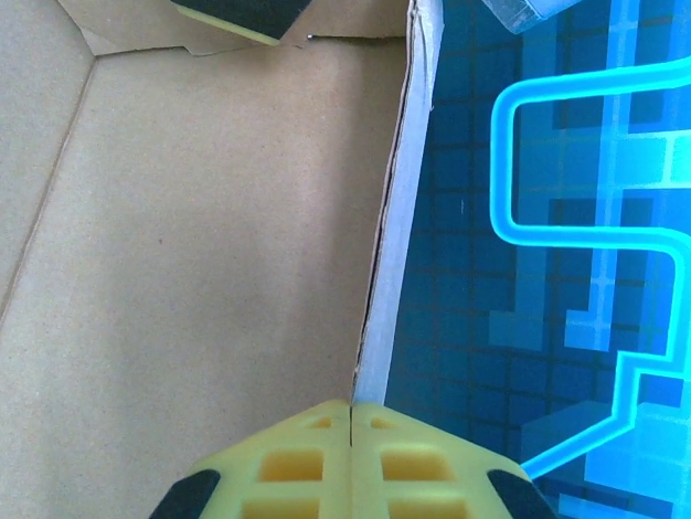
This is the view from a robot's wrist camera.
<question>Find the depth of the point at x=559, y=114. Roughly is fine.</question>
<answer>33 cm.</answer>
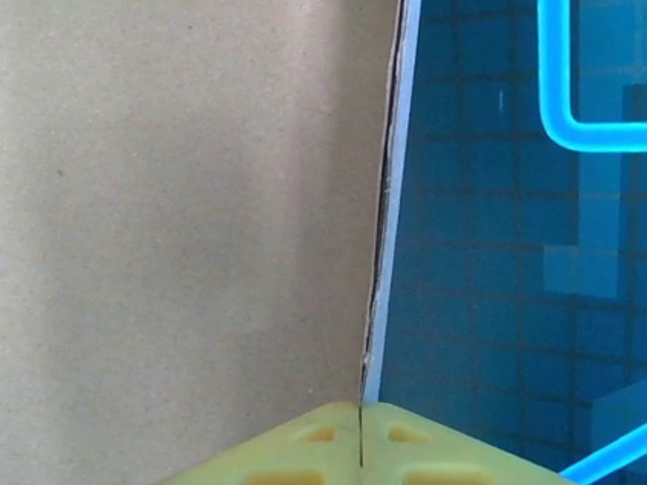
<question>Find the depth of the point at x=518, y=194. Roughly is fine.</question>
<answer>38 cm.</answer>
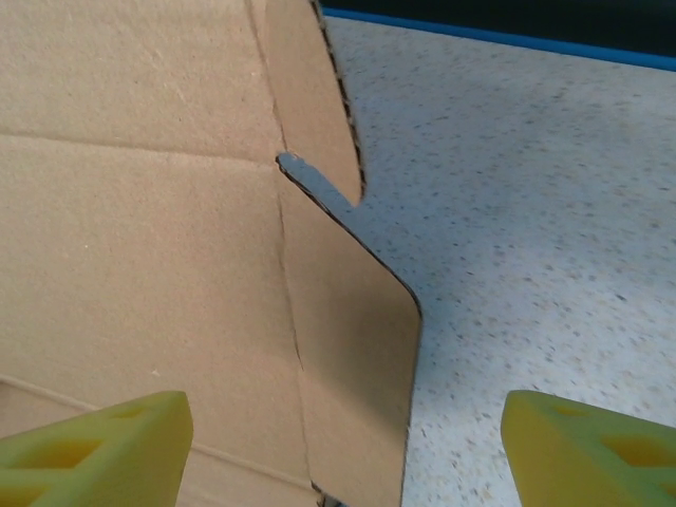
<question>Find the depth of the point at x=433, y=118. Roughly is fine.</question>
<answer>30 cm.</answer>
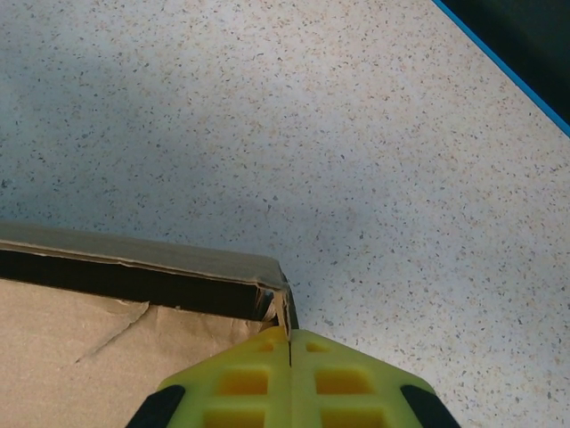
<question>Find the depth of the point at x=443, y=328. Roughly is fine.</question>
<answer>28 cm.</answer>
